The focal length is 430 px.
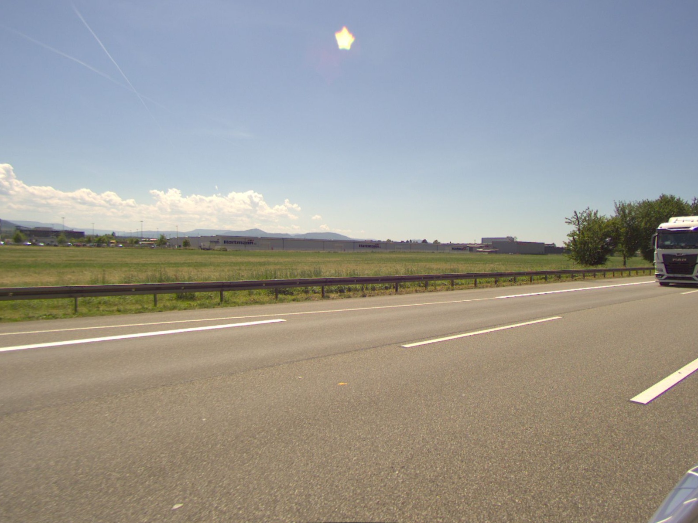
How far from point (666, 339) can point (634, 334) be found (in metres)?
0.58

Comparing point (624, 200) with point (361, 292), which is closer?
point (361, 292)

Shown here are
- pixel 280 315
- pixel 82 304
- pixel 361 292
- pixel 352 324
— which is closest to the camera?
pixel 352 324

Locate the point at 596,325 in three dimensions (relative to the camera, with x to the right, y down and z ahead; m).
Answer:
(5.45, 1.35, 9.49)

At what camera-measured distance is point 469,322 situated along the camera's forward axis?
954 centimetres

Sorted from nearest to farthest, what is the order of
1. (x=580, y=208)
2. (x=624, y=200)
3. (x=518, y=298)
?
1. (x=518, y=298)
2. (x=580, y=208)
3. (x=624, y=200)

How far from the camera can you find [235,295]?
16184 mm

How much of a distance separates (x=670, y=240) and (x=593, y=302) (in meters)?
14.1

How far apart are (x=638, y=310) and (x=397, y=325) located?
24.9 feet

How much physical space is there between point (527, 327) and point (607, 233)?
4315 centimetres

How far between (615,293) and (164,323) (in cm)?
1635

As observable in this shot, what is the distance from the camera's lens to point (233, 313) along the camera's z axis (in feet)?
36.2

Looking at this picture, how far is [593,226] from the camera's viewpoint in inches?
1774

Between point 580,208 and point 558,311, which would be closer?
point 558,311

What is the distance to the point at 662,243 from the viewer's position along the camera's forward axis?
23.8 m

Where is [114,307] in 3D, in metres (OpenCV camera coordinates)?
(-6.58, 1.23, 12.26)

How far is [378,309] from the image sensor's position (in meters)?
11.9

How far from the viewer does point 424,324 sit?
9.37 meters

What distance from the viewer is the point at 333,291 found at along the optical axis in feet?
60.4

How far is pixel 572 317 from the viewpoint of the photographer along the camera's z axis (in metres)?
10.5

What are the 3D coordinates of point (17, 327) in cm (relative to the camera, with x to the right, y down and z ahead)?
(-671, 130, 888)

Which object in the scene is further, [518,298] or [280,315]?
[518,298]

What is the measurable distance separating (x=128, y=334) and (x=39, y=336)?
4.81 ft
